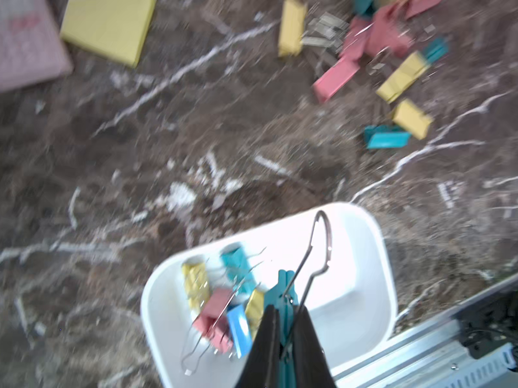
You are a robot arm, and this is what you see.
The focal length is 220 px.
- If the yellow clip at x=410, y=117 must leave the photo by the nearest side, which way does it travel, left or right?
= right
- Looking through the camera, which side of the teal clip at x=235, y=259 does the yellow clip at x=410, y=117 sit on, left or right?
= right
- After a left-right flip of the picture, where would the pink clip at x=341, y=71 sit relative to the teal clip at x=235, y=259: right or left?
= left
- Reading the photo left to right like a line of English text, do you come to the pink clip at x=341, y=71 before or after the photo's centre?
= after
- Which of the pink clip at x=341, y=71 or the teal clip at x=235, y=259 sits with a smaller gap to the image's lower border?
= the teal clip
